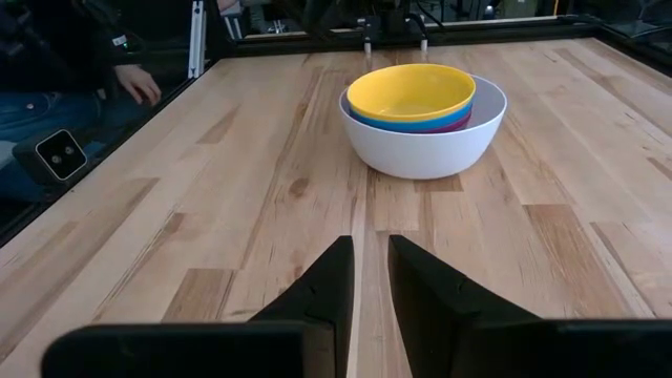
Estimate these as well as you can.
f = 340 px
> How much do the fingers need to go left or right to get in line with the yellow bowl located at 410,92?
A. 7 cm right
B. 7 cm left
A
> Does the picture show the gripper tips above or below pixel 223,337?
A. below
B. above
B
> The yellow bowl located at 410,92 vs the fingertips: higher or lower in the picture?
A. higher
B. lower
A
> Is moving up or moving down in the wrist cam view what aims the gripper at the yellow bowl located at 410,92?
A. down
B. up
B
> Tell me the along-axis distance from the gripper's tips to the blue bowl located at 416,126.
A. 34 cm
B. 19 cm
B
